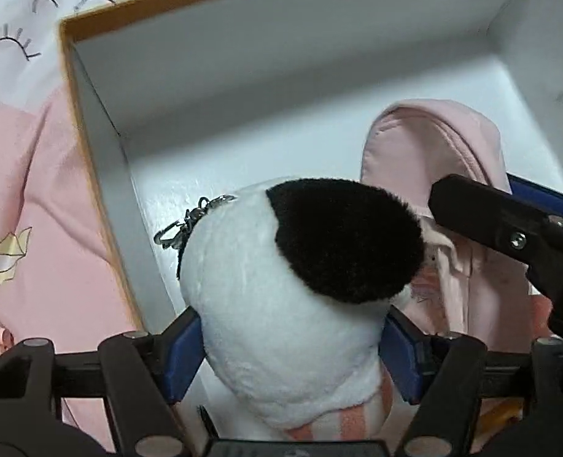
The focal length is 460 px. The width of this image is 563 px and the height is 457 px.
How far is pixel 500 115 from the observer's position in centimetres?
31.0

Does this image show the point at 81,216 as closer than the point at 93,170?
No

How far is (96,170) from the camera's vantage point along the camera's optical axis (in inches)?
6.89

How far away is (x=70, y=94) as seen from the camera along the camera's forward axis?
0.170 meters

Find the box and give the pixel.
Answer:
(109,165)

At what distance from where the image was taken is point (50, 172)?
268 mm

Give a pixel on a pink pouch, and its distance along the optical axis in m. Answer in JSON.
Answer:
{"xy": [441, 140], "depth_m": 0.164}

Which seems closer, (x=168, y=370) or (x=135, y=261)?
(x=168, y=370)

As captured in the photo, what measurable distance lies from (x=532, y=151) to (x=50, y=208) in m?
0.342

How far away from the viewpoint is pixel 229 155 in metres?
0.283

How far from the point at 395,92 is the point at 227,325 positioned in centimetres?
24.2

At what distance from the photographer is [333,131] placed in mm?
294

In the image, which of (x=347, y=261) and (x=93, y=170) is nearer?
(x=347, y=261)

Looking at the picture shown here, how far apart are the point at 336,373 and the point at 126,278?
3.31 inches

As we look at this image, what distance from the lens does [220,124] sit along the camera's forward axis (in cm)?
28.7

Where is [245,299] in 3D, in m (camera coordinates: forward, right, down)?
(0.116, -0.009, 0.018)

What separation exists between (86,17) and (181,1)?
0.146ft

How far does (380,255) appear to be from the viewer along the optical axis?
108 millimetres

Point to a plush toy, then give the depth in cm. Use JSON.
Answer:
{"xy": [293, 312], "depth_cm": 11.4}

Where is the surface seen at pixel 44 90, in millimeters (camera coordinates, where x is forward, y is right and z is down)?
(291, -174, -98)
